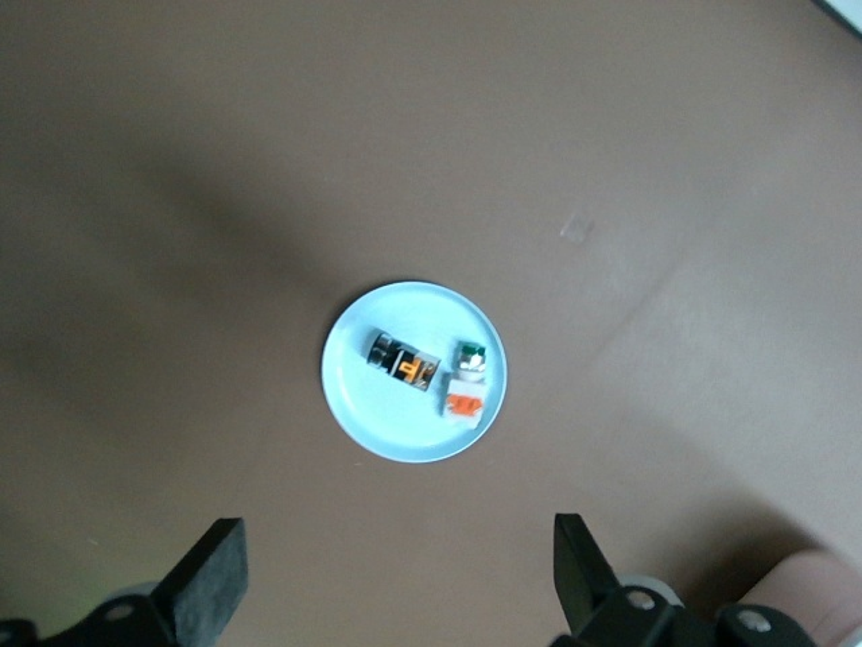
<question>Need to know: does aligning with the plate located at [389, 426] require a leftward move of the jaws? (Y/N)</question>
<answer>Y</answer>
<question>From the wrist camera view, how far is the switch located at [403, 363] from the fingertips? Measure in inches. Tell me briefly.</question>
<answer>13.3 inches in a straight line.</answer>
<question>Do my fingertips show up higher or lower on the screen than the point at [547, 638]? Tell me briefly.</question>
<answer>In the 2D image, the fingertips appear higher than the point at [547, 638].</answer>
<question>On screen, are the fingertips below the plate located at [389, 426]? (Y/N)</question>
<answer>Y.</answer>
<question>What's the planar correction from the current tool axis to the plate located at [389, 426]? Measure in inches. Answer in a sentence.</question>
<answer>The gripper should go 1.5 inches left and 2.8 inches down.</answer>
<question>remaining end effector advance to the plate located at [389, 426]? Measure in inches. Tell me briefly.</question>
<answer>Something like 14.7 inches.</answer>
